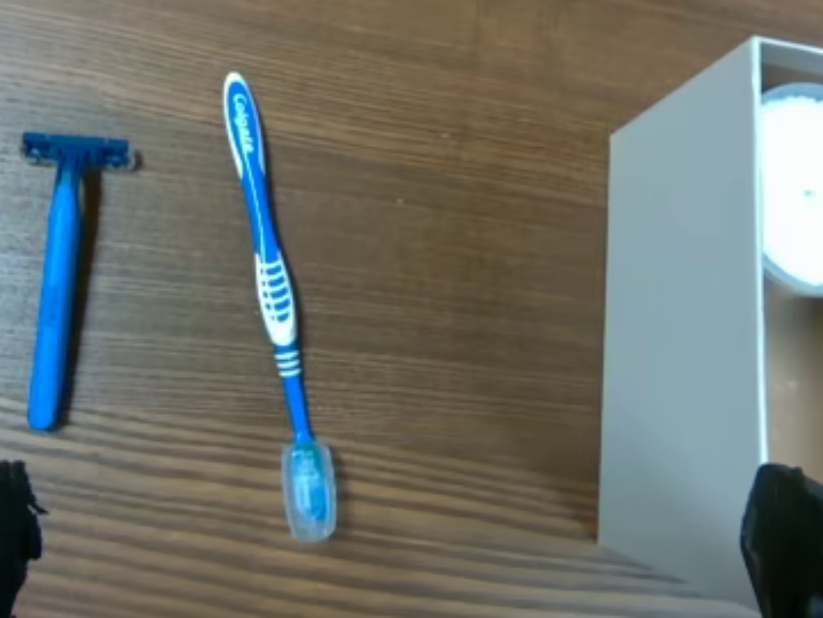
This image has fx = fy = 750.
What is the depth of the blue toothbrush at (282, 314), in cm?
29.5
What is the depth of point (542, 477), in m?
0.311
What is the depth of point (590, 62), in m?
0.357
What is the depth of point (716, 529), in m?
0.235
